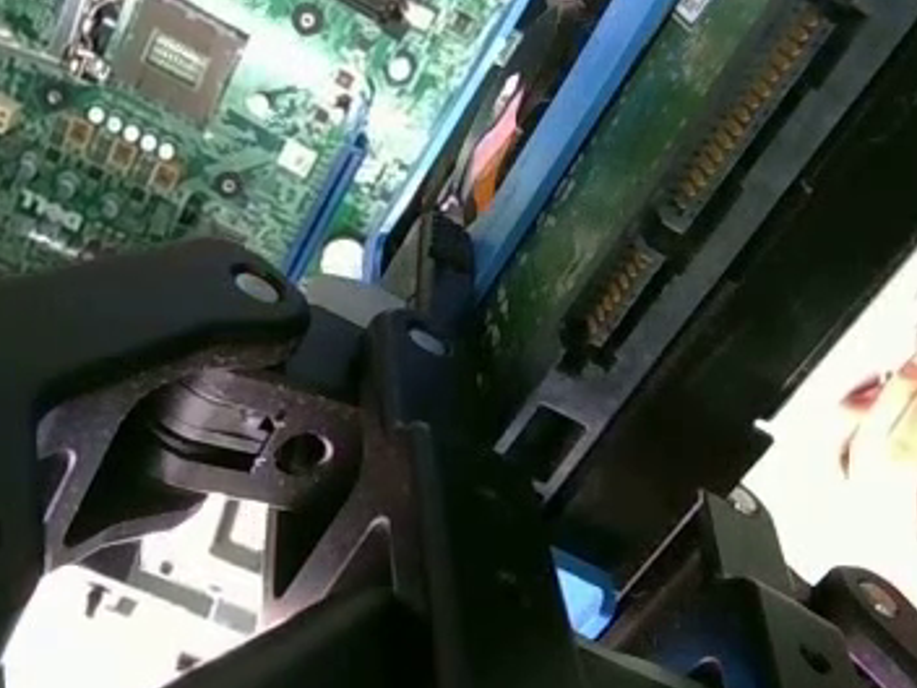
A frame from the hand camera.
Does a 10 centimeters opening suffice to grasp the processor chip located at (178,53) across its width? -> Yes
